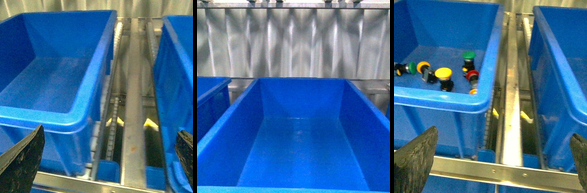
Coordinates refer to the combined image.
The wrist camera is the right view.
Looking at the rail at 512,101 and the green button at 468,56, what sits nearer the lens is the rail.
The camera sees the spot at 452,162 at a depth of 27.7 centimeters.
The direct distance between the rail at 512,101 and the spot at 468,71 works out to 17.7 centimeters.
